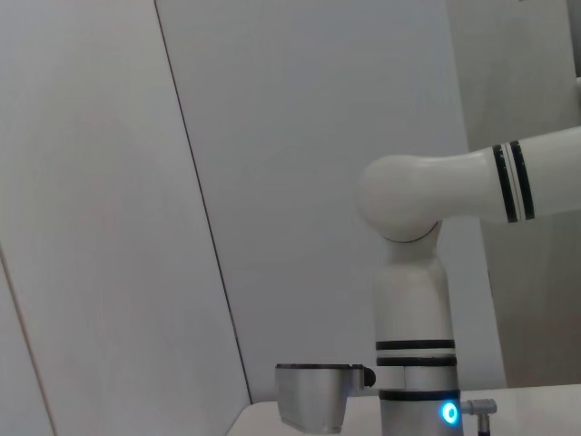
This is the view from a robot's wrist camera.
the point at (93, 247) camera range: 591 mm
the point at (365, 19) camera range: 745 mm
the point at (428, 423) camera range: 487 mm
the point at (188, 159) camera range: 827 mm
the point at (550, 257) camera range: 1769 mm
the point at (417, 64) camera range: 745 mm
dist the point at (93, 247) to the point at (417, 64): 474 mm
